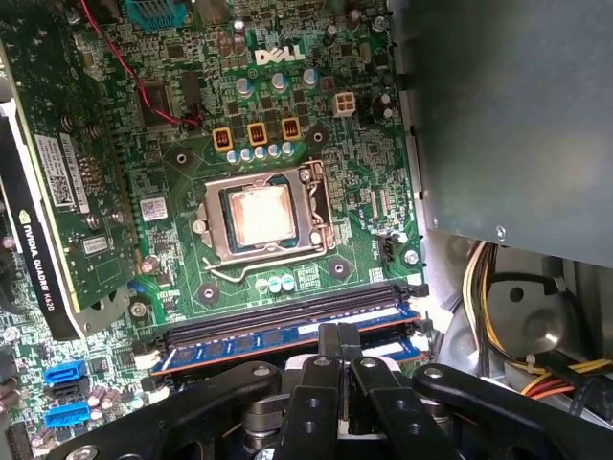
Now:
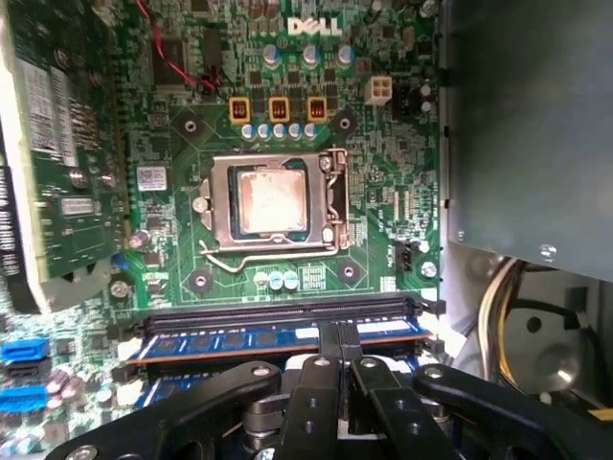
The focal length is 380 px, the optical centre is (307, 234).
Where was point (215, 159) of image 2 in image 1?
[206, 185]
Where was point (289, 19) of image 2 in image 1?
[256, 51]
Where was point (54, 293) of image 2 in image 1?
[86, 321]
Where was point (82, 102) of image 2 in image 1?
[88, 155]
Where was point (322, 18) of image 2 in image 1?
[285, 46]
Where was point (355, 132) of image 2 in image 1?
[328, 143]
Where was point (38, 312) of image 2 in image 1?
[76, 338]
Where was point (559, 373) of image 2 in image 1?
[547, 335]
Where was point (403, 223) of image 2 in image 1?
[382, 219]
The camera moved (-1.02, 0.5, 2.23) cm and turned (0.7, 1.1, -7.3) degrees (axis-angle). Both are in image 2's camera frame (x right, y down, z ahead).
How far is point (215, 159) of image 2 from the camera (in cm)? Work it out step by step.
In image 1: (206, 185)
Lens distortion: small
Corrected for the turn = (206, 185) rotated by (-0.7, -1.1, 7.3) degrees = (205, 177)
Parallax in y = 177 - 159 = 18 px
Pixels from centre = 177 - 234 = -57 px
Depth = (focal length * move down - pixels from centre * move ahead) / parallax = (380 * 0.5 - (-57) * 2.23) / 18 = (190 - (-127.11)) / 18 = 317.11 / 18 = 17.6 cm
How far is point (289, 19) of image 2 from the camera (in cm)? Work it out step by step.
In image 1: (256, 51)
Lens distortion: small
Corrected for the turn = (256, 51) rotated by (-0.7, -1.1, 7.3) degrees = (272, 51)
Parallax in y = 51 - 19 = 32 px
Pixels from centre = 51 - 234 = -183 px
Depth = (focal length * move down - pixels from centre * move ahead) / parallax = (380 * 0.5 - (-183) * 2.23) / 32 = (190 - (-408.09)) / 32 = 598.09 / 32 = 18.7 cm
